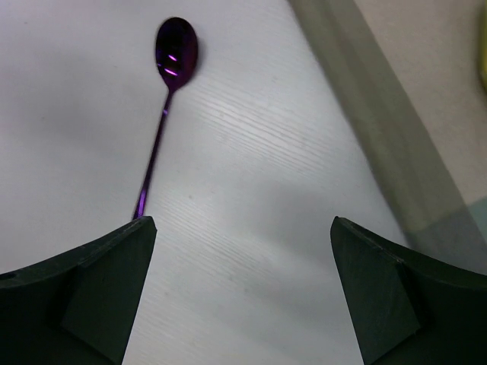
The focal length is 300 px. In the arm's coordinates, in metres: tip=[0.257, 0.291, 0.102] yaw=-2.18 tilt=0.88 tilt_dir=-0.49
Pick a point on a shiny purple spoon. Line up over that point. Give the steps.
Shiny purple spoon: pixel (176, 41)
Where the gripper would land: (260, 208)
Offset right in the picture ~ -0.063 m
Offset up in the picture ~ 0.134 m
Picture right, in the arm's axes = (cos(yaw), sin(yaw)) = (cos(-2.18), sin(-2.18)) = (-0.572, -0.820)
Picture up, in the arm's axes = (-sin(yaw), cos(yaw)) = (0.820, -0.572)
Move = offset right * picture right + offset up * picture up = -0.063 * (-0.572, -0.820) + 0.134 * (0.820, -0.572) = (0.146, -0.025) m
Target = tip + move = (0.257, 0.291) + (0.146, -0.025) = (0.403, 0.266) m
Length of the move = sqrt(0.146**2 + (-0.025)**2) = 0.148 m
Lined up already (within 0.02 m)? 0.148 >= 0.02, so no
